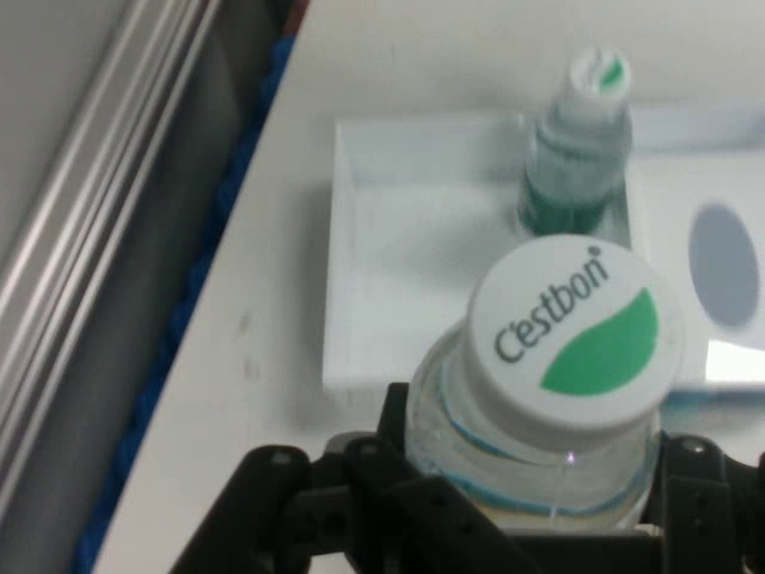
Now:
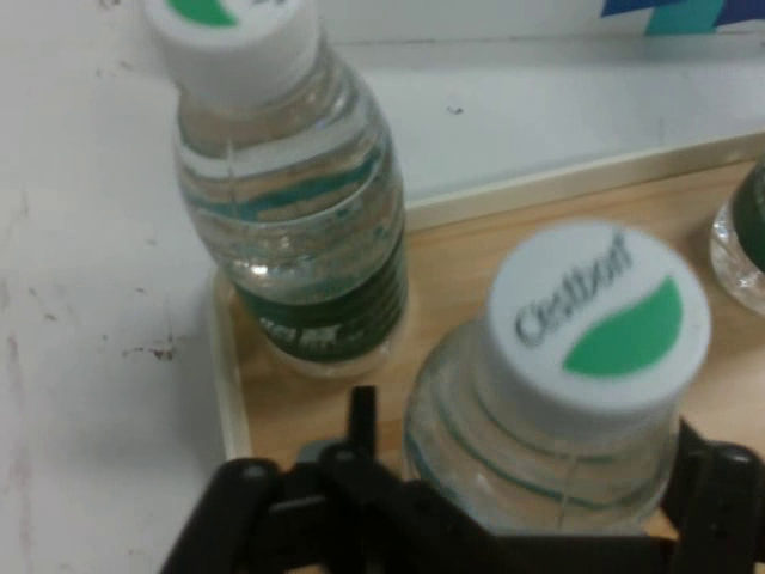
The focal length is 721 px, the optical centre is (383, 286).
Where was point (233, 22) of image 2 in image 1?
out of view
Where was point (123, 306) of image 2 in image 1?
out of view
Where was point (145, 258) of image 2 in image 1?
out of view
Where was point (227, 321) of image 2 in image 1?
out of view
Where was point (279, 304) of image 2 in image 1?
out of view
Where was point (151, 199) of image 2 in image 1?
hidden
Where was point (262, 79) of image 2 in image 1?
out of view
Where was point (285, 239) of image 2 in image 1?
out of view
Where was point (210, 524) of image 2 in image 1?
on the gripper
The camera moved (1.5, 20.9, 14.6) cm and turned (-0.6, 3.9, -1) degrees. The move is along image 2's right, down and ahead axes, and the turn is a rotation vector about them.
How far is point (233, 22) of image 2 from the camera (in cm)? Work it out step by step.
Match in image 1: out of view, so can't triangulate
Depth ~ 13.3 cm
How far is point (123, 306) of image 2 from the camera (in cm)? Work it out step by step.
Match in image 1: out of view, so can't triangulate
Depth ~ 31.9 cm
